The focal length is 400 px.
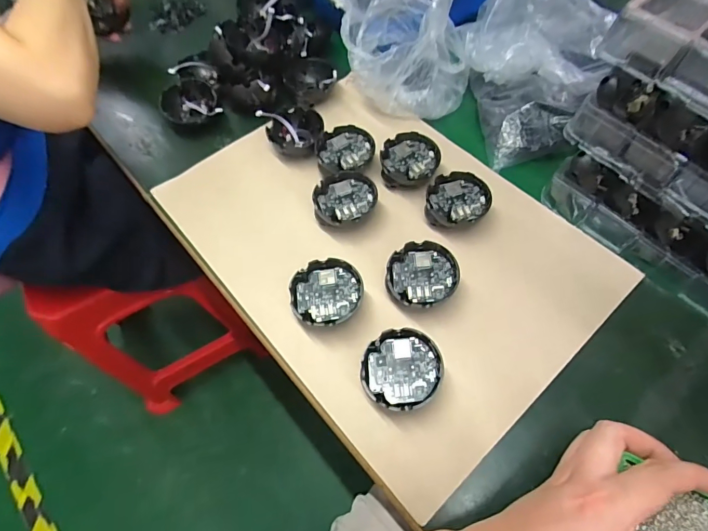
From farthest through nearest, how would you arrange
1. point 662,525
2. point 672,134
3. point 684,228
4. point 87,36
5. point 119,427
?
point 119,427 → point 87,36 → point 684,228 → point 672,134 → point 662,525

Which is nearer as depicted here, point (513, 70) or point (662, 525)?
point (662, 525)

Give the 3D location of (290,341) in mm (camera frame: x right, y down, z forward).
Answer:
(-62, 77, 411)

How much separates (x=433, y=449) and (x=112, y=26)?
2.312 feet

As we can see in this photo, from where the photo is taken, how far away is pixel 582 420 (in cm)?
33.7

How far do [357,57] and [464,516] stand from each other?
53.6cm

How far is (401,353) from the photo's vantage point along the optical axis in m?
0.361

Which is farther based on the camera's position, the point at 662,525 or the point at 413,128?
the point at 413,128

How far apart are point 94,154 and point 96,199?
0.068 meters

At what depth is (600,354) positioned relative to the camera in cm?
35.9

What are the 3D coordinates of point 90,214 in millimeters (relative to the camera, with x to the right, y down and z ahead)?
(-394, -76, 650)

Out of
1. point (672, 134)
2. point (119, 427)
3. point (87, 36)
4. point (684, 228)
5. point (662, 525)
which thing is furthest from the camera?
point (119, 427)

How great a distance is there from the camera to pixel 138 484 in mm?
1077

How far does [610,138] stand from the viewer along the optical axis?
1.241ft

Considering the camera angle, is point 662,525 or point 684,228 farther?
point 684,228

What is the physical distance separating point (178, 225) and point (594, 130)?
1.529 feet

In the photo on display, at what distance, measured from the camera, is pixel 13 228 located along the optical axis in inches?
23.98

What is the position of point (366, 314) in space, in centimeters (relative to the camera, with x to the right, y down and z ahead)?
(1.5, 5.1, 41.5)

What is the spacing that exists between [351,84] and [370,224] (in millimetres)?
242

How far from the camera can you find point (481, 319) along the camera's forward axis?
0.403 m

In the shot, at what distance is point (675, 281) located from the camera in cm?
39.2

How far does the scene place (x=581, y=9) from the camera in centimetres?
49.0

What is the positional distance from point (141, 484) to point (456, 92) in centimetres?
117.1
